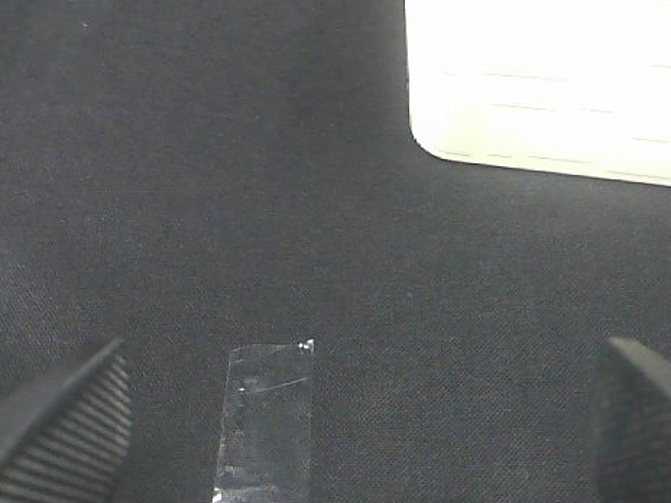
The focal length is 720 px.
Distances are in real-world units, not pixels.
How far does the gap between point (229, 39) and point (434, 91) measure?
0.19 meters

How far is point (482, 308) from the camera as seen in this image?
1.293 ft

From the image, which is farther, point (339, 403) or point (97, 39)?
point (97, 39)

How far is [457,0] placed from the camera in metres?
0.35

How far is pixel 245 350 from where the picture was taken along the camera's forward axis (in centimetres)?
38.5

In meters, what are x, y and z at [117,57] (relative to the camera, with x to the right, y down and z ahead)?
(-0.157, -0.141, 0.522)

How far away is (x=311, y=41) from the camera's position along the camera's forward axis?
527 millimetres

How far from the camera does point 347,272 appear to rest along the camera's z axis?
411mm

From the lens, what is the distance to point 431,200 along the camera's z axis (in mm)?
438

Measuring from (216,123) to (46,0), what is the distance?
198 mm

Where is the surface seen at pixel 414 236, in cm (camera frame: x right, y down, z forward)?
(4.6, -0.9, 42.3)

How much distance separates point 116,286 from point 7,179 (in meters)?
0.12

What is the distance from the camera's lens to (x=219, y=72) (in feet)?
1.67

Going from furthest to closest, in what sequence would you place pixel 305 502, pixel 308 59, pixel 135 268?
pixel 308 59
pixel 135 268
pixel 305 502

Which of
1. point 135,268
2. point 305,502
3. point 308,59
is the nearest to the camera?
point 305,502

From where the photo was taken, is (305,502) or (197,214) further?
(197,214)

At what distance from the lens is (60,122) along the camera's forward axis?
1.594 feet

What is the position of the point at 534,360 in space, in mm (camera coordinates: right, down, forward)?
(103, 56, 375)

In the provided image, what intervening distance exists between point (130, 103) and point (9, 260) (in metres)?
0.14

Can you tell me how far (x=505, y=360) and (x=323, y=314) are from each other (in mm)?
99

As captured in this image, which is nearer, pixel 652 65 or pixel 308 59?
pixel 652 65

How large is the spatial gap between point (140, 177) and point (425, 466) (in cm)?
24.6

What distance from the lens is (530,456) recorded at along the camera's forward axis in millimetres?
348
